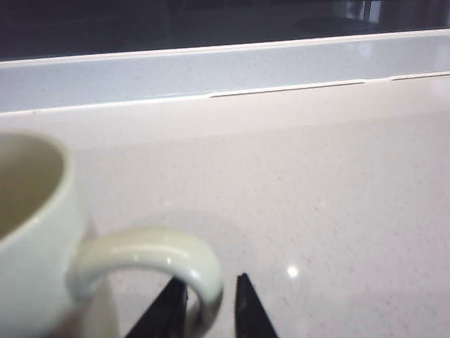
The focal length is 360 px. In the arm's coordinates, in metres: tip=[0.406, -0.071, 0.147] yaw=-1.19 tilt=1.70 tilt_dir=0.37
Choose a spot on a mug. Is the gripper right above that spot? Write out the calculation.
Mug: pixel (52, 265)
Going straight down, the gripper lands at: (212, 287)
Gap right in the image ≈ -0.034 m
Gap up in the image ≈ -0.010 m (as if seen from straight overhead; perspective puts the point's pixel above the landing spot)
Image right, in the arm's axes = (cos(yaw), sin(yaw)) = (cos(-1.19), sin(-1.19)) = (0.372, -0.928)
Image up, in the arm's axes = (-sin(yaw), cos(yaw)) = (0.928, 0.372)
Move = gap right * image right + gap up * image up = -0.034 * (0.372, -0.928) + (-0.010) * (0.928, 0.372) = (-0.022, 0.028) m
Target = tip + move = (0.406, -0.071) + (-0.022, 0.028) = (0.384, -0.043) m
Length of the move = sqrt((-0.022)^2 + 0.028^2) = 0.036 m
Lined up (within 0.02 m)? 0.036 >= 0.02, so no
